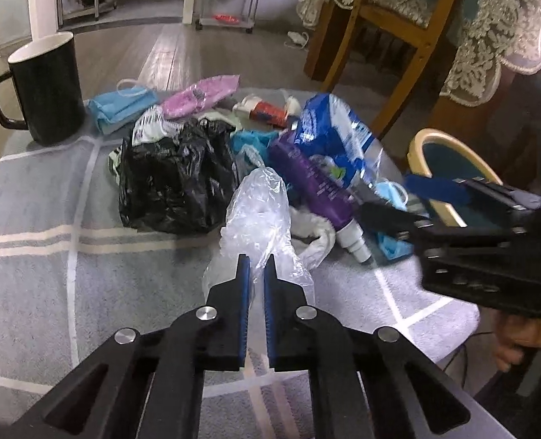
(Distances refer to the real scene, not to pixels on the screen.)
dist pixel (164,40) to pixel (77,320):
1364 mm
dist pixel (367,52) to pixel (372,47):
63 mm
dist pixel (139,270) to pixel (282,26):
1819 mm
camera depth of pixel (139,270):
171 mm
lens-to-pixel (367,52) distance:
1448 mm
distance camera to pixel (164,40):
1005 mm
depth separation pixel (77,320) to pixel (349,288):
69 mm
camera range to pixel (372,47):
1388 mm
